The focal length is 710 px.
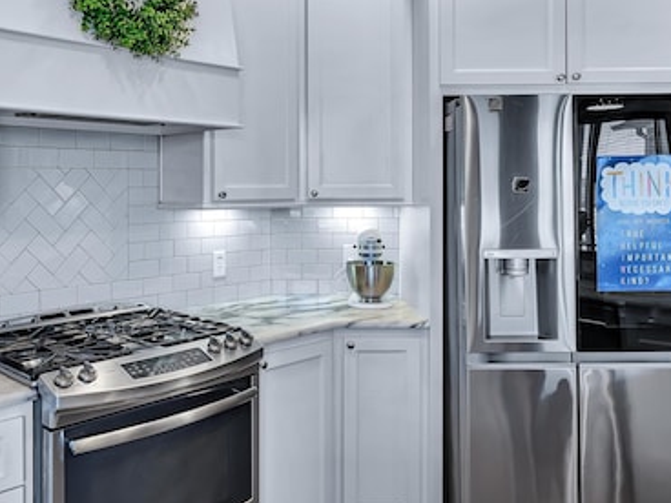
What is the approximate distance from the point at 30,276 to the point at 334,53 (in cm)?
153

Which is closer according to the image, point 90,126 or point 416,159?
point 90,126

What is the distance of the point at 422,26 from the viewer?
9.49 ft

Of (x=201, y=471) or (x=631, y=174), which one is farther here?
(x=631, y=174)

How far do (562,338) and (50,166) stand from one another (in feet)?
6.46

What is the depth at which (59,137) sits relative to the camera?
2448mm

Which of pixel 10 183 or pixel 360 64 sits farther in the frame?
pixel 360 64

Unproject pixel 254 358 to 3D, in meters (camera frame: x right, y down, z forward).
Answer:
(-0.27, 0.35, 2.35)

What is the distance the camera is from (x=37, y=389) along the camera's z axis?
181 centimetres

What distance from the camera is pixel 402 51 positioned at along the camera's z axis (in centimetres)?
300

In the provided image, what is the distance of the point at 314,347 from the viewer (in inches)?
109

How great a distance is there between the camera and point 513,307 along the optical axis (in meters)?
2.70

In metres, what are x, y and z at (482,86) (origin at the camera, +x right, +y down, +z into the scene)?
(0.56, -0.64, 2.78)

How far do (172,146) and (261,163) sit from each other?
0.37 m

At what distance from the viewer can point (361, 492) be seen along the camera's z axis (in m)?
2.94

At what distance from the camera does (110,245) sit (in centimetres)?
266

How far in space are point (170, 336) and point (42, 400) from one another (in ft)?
1.82

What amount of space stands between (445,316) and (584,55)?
114cm

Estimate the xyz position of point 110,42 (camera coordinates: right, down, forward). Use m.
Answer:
(-0.68, -0.63, 2.05)

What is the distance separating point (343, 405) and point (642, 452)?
1103 mm

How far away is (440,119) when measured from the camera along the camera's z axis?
2.80 meters
